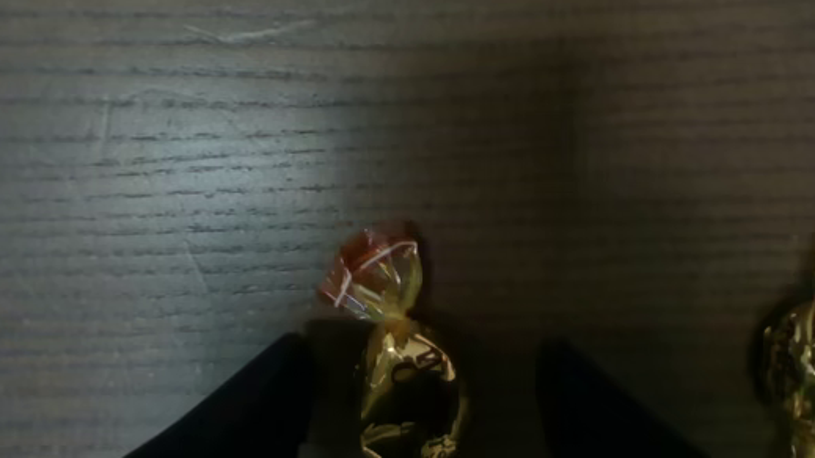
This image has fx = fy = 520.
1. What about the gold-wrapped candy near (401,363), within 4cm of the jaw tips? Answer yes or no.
Yes.
